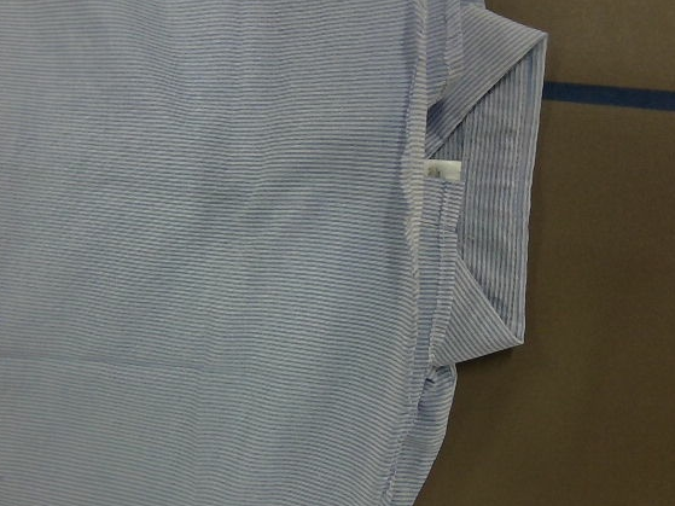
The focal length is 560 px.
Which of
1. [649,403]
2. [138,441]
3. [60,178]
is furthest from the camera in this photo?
[60,178]

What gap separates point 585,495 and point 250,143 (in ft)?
0.86

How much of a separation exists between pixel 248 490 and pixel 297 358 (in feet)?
0.27

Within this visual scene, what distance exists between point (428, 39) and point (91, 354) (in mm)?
277

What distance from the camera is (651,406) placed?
28.5 cm

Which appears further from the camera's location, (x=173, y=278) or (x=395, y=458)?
(x=173, y=278)

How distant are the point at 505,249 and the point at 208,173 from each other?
0.17 metres

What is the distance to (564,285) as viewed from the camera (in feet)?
0.97

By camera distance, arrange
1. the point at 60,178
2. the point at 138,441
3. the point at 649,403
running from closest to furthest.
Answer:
the point at 649,403 → the point at 138,441 → the point at 60,178

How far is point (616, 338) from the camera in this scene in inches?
11.38

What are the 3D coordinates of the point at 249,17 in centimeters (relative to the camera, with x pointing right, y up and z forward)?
(-5.3, 14.1, 33.1)

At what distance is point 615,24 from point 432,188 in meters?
0.12

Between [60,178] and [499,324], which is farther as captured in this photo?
[60,178]

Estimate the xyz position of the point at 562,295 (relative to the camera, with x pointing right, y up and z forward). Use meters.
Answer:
(0.117, -0.022, 0.295)

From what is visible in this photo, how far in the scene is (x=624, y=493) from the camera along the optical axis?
0.29 metres

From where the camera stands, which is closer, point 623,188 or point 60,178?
point 623,188

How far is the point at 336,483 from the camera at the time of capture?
310 millimetres

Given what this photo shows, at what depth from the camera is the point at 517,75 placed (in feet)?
0.98

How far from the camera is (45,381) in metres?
0.35

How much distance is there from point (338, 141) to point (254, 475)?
0.20m

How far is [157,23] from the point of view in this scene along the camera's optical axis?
344 mm

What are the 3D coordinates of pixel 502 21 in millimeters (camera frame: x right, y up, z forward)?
(87, 123, 297)

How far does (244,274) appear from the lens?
31.9cm
